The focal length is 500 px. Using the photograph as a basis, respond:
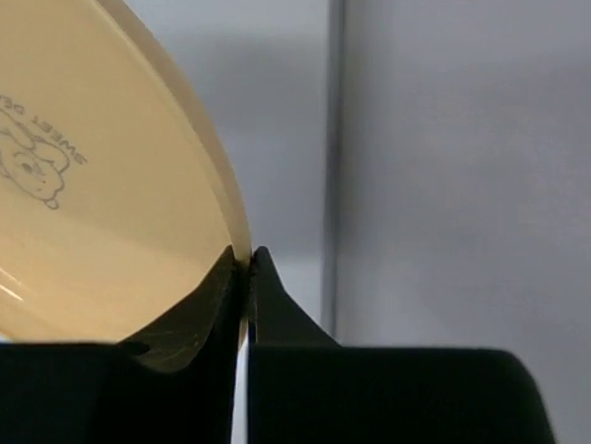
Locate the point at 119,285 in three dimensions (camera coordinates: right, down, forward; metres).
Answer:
(-0.069, 0.025, 0.192)

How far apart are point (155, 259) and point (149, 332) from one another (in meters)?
0.097

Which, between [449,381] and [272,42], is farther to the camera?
[272,42]

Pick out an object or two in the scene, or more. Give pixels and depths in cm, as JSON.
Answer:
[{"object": "plate", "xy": [30, 145], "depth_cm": 16.9}]

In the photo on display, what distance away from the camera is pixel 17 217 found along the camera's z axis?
19.2 centimetres

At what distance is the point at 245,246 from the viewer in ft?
0.469

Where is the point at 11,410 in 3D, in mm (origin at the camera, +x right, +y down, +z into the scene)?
(-18, 12, 31)

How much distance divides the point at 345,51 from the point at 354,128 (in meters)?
0.068

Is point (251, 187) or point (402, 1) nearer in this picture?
point (402, 1)

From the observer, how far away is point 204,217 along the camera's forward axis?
159 millimetres

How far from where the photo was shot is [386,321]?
377mm

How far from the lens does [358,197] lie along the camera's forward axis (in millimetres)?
412

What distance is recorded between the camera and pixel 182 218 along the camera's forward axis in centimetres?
16.3

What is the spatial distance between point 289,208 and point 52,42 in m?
0.296

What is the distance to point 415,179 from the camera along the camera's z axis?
32.6 cm

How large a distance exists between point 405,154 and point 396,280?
90 mm

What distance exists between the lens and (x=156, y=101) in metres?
0.141

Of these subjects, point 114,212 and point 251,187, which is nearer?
point 114,212
